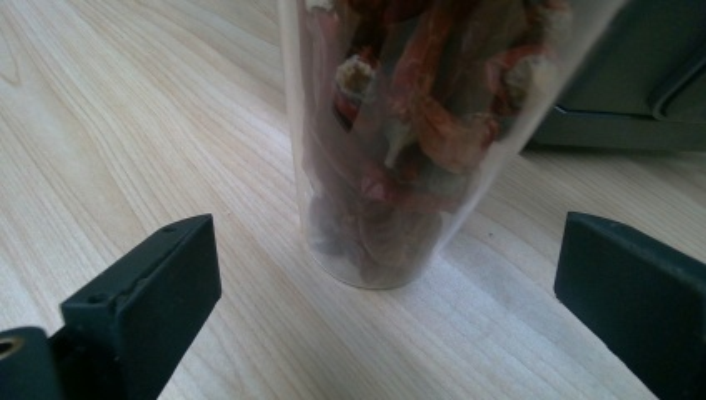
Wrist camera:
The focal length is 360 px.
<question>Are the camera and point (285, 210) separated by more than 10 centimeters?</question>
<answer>yes</answer>
